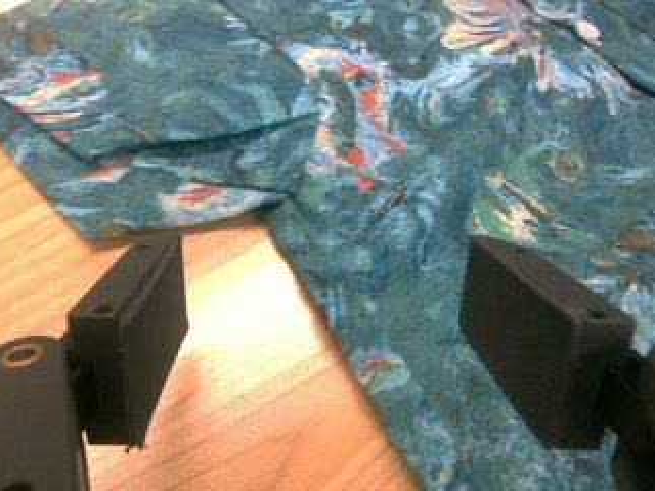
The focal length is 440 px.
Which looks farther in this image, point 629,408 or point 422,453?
point 422,453

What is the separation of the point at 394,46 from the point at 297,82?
54mm

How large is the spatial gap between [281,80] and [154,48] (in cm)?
5.8

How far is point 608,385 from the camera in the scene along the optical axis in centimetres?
6.9

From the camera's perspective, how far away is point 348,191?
6.27 inches

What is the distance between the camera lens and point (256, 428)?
0.368ft

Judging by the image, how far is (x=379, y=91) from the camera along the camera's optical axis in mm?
185

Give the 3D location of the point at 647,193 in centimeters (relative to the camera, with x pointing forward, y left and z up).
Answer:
(18.3, -12.2, 2.0)

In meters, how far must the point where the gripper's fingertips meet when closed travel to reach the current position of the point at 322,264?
0.028

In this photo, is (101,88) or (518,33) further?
(518,33)

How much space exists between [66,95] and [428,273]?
5.92 inches

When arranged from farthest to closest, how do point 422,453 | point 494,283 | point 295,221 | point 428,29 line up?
1. point 428,29
2. point 295,221
3. point 422,453
4. point 494,283

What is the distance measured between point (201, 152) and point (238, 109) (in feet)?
0.088

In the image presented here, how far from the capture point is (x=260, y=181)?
0.505ft

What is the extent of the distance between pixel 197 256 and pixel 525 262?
92mm

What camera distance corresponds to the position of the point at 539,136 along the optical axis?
194 millimetres

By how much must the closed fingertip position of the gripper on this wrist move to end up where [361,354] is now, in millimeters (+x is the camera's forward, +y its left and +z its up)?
(16, -10, -25)

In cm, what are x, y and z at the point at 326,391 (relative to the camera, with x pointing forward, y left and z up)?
(12.1, 0.1, -4.0)

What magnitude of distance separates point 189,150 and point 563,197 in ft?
0.464

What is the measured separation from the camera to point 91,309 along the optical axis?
0.064 metres

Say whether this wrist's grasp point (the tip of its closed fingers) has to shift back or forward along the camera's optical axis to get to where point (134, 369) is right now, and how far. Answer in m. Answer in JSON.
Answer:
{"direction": "back", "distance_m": 0.046}

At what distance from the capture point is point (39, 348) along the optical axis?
61mm

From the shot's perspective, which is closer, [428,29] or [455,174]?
[455,174]

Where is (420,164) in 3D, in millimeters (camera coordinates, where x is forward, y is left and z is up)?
(172, -35, 31)

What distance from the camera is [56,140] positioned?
0.149 metres

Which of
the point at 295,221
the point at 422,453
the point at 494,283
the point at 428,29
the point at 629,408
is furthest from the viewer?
the point at 428,29

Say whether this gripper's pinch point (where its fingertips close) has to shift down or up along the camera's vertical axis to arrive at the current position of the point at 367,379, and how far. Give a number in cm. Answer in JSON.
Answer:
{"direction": "down", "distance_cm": 3.1}
